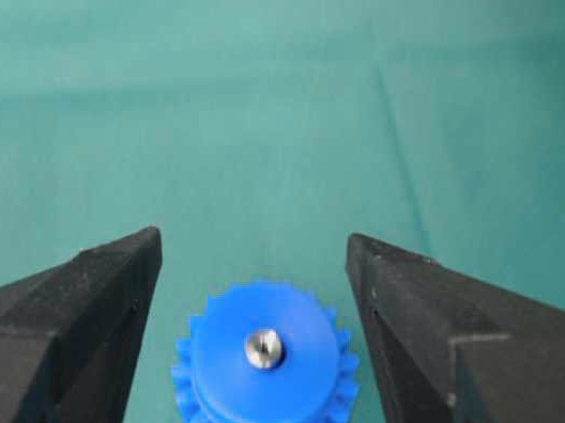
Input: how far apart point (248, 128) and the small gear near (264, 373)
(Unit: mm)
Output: 139mm
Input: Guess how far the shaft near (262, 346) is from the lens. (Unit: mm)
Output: 223mm
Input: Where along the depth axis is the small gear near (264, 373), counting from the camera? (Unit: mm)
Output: 223mm
